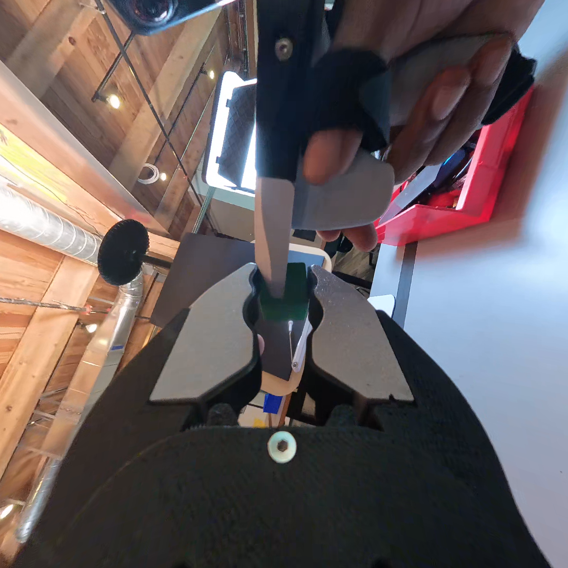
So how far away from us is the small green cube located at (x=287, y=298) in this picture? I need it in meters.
I'd estimate 0.121 m.
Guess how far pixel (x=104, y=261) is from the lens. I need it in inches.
The camera is 50.0 in from pixel (x=104, y=261).
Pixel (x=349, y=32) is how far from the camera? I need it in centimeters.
Approximately 8.3 cm.
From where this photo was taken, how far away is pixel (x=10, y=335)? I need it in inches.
That's 97.1 in.
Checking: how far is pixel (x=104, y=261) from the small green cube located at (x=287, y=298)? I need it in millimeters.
1504 mm or so.
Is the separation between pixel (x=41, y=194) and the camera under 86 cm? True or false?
false
